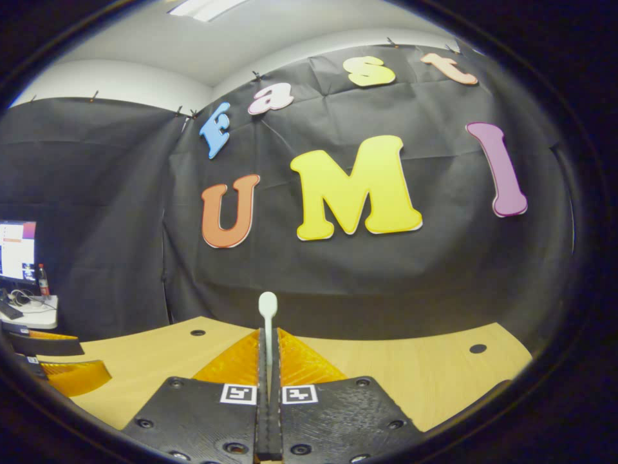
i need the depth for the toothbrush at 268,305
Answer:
0.144 meters.
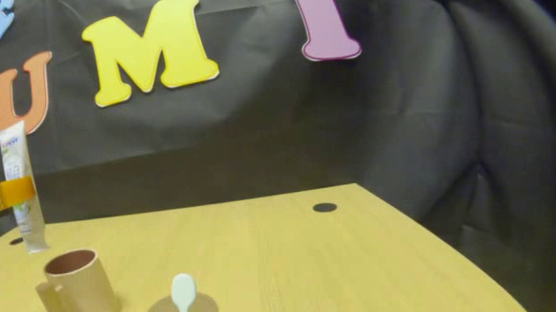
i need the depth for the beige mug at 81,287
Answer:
0.222 meters.
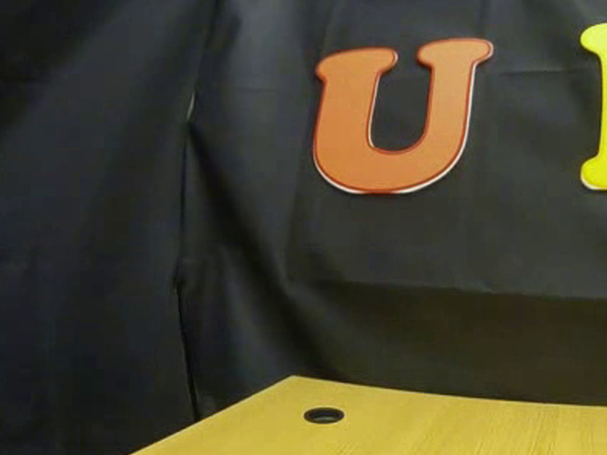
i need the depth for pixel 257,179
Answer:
0.816 meters.
